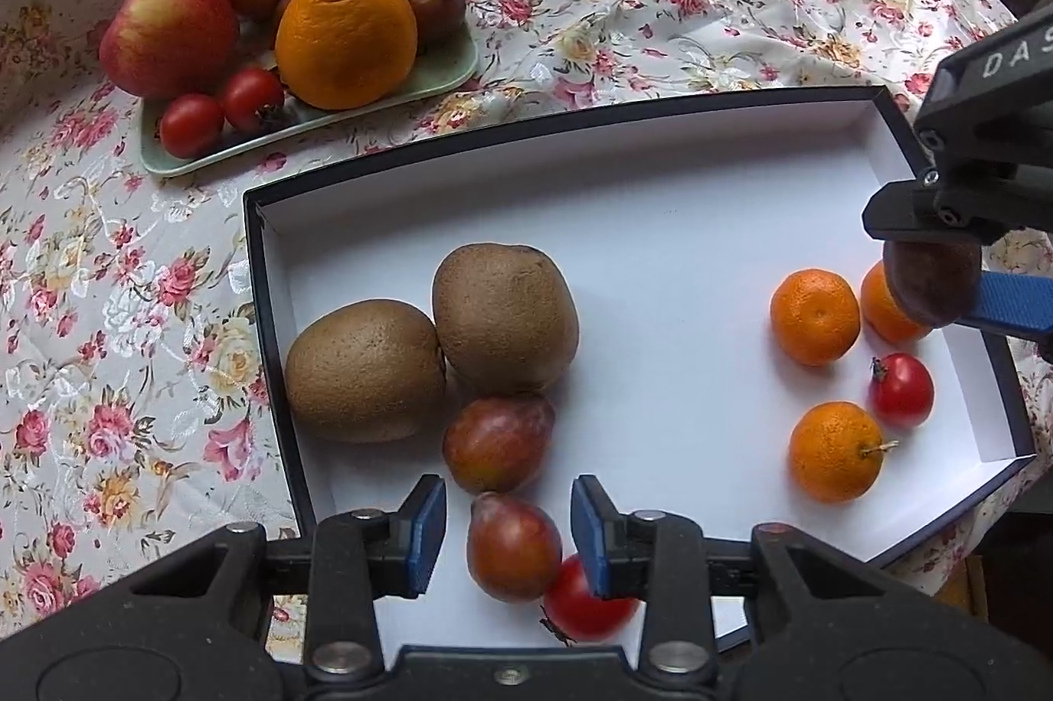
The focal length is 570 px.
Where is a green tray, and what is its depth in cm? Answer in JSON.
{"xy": [430, 86], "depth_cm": 26.7}
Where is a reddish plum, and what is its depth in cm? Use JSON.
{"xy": [497, 442], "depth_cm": 19.4}
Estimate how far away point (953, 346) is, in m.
0.24
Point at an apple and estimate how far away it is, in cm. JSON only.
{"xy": [168, 30], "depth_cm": 20.2}
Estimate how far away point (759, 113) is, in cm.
24.5
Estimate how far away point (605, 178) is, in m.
0.25
